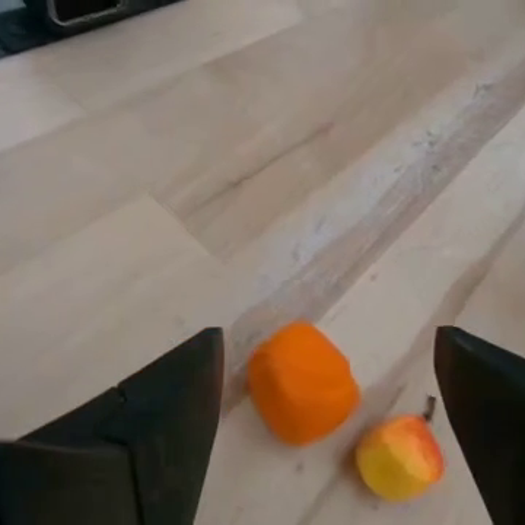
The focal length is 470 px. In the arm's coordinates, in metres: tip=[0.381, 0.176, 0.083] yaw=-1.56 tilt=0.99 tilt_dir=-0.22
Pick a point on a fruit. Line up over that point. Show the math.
Fruit: at (301, 381)
Where the gripper would land: (238, 431)
Error right in the image ≈ 0.011 m
Error up in the image ≈ 0.009 m
Image right, in the arm's axes = (cos(yaw), sin(yaw)) = (cos(-1.56), sin(-1.56)) = (0.011, -1.000)
Image up, in the arm's axes = (-sin(yaw), cos(yaw)) = (1.000, 0.011)
Move = error right × image right + error up × image up = 0.011 × (0.011, -1.000) + 0.009 × (1.000, 0.011) = (0.009, -0.011) m
New position = tip + move = (0.381, 0.176) + (0.009, -0.011) = (0.390, 0.165) m
Distance to move = √(0.009² + (-0.011)²) = 0.014 m
Lined up before the move (within 0.02 m)? 0.014 < 0.02, so yes
